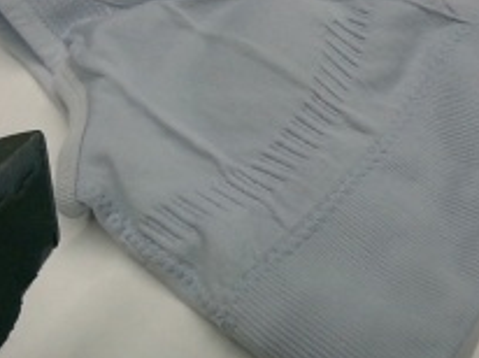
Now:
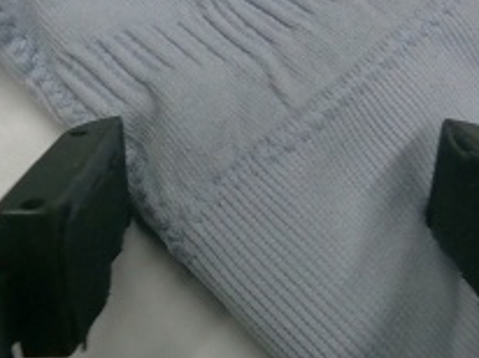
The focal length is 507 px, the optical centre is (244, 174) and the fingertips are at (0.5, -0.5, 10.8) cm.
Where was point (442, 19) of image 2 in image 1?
[381, 157]
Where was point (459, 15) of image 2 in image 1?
[393, 152]
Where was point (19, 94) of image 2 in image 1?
[116, 248]
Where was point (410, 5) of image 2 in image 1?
[358, 153]
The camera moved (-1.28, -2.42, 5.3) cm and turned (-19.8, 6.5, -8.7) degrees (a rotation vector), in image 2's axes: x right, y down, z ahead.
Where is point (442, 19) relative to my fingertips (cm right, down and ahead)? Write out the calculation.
Same point in image 1: (381, 157)
Lens distortion: small
Corrected for the turn = (381, 157) rotated by (19.8, -6.5, 8.7) degrees = (342, -6)
Parallax in x = 342 − 442 = -100 px
Pixels from centre = 342 − 244 = 98 px
Depth = (focal length × move right − pixels from centre × move ahead) ÷ parallax = (507 × (-1.28) − 98 × 5.3) ÷ (-100) = (-648.96 − 519.4) ÷ (-100) = -1168.36 ÷ (-100) = 11.7 cm
Right of the camera = (x − centre x) × depth ÷ focal length = (442 − 244) × 11.7 ÷ 507 = 4.6 cm
Down from the camera = (y − centre y) × depth ÷ focal length = (19 − 174) × 11.7 ÷ 507 = -3.6 cm
Offset = (right, down, depth) − fingertips = (4.6, -3.6, 11.7) − (0.5, -0.5, 10.8) = (4.1, -3.1, 0.9) cm
Between the fingers? no
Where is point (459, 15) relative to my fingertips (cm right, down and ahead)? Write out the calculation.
Same point in image 1: (393, 152)
Lens distortion: small
Corrected for the turn = (393, 152) rotated by (19.8, -6.5, 8.7) degrees = (356, -10)
Parallax in x = 356 − 459 = -103 px
Pixels from centre = 356 − 244 = 112 px
Depth = (focal length × move right − pixels from centre × move ahead) ÷ parallax = (507 × (-1.28) − 112 × 5.3) ÷ (-103) = (-648.96 − 593.6) ÷ (-103) = -1242.56 ÷ (-103) = 12.1 cm
Right of the camera = (x − centre x) × depth ÷ focal length = (459 − 244) × 12.1 ÷ 507 = 5.1 cm
Down from the camera = (y − centre y) × depth ÷ focal length = (15 − 174) × 12.1 ÷ 507 = -3.8 cm
Offset = (right, down, depth) − fingertips = (5.1, -3.8, 12.1) − (0.5, -0.5, 10.8) = (4.6, -3.3, 1.3) cm
Between the fingers? no
